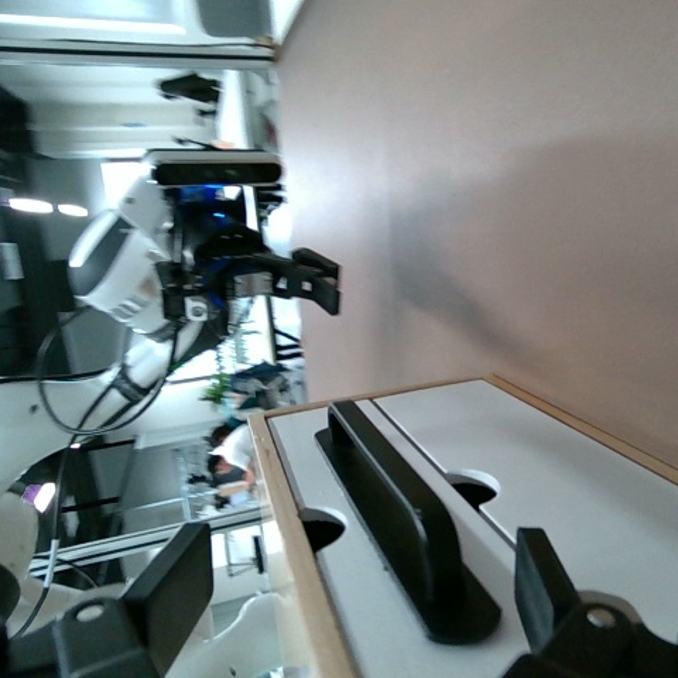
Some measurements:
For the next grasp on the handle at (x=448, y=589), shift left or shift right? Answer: right
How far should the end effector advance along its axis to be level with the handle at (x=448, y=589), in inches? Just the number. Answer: 0.9
